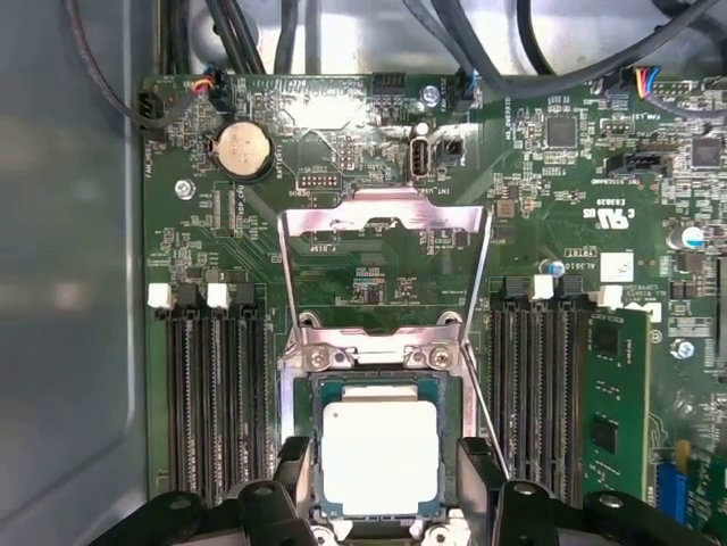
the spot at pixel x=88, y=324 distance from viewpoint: 0.141 m
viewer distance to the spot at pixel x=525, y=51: 0.182 m
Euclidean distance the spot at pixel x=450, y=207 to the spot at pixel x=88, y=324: 0.132 m
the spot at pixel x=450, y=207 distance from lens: 0.175 m
